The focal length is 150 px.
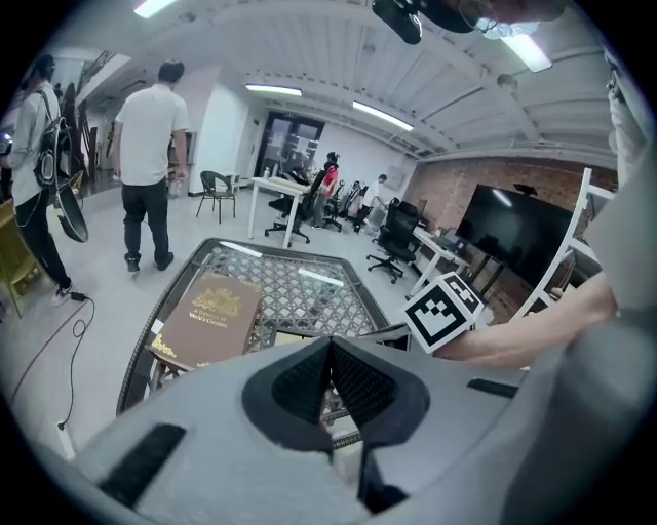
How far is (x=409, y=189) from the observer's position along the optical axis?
4057mm

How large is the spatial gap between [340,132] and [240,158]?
2.890m

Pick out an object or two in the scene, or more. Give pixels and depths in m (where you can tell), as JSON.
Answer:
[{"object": "person", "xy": [151, 154]}, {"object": "book", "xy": [210, 316], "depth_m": 0.237}]

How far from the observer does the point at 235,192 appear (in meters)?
3.374

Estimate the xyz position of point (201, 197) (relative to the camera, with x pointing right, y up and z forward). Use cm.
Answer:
(-261.7, 133.0, 256.0)

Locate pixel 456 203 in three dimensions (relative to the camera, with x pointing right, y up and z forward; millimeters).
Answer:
(2298, 1034, 2204)

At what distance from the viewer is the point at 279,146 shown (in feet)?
13.031

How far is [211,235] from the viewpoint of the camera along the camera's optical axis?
163.4 centimetres

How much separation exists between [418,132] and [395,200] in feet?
5.789

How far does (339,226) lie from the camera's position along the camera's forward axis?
341.6 centimetres

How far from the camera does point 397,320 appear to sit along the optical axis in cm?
148.7

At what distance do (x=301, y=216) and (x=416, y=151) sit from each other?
161.83 inches

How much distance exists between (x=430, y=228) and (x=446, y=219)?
38.8 cm

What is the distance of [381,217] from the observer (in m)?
4.004

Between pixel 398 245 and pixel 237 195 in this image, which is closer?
pixel 398 245

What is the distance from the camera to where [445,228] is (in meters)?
2.372

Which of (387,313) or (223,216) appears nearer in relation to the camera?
(387,313)

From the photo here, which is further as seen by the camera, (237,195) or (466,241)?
(237,195)
